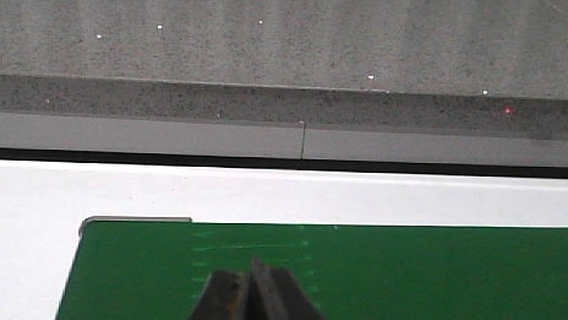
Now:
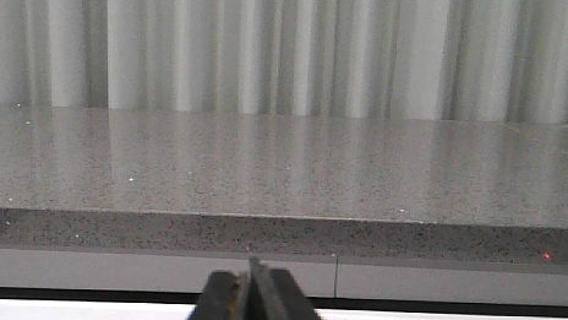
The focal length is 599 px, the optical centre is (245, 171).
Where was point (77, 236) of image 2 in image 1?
[48, 101]
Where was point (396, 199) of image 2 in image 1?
[366, 62]
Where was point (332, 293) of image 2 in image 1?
[298, 155]
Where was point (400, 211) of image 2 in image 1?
[369, 78]
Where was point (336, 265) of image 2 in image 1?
[303, 130]
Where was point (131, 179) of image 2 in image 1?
[99, 36]
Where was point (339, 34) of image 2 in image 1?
out of view
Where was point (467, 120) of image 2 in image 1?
out of view
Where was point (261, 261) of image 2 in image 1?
[231, 127]
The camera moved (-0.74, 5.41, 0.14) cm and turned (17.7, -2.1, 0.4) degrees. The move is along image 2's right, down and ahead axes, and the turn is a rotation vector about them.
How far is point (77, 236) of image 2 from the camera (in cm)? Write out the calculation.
Same point in image 1: (48, 101)
Lens distortion: small
Without the rotation = (48, 101) rotated by (-17.7, 2.1, -0.4) degrees = (70, 289)
Parallax in y = 289 - 236 = 53 px
Pixels from centre = 289 - 171 = 118 px
Depth = (focal length · move down - pixels from centre · move ahead) / parallax = (599 · 5.41 - 118 · 0.14) / 53 = (3240.59 - 16.52) / 53 = 3224.07 / 53 = 60.8 cm
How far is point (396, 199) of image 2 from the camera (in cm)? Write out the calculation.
Same point in image 1: (366, 62)
Lens distortion: small
Without the rotation = (366, 62) rotated by (-17.7, 2.1, -0.4) degrees = (388, 248)
Parallax in y = 248 - 199 = 49 px
Pixels from centre = 248 - 171 = 77 px
Depth = (focal length · move down - pixels from centre · move ahead) / parallax = (599 · 5.41 - 77 · 0.14) / 49 = (3240.59 - 10.78) / 49 = 3229.81 / 49 = 65.9 cm
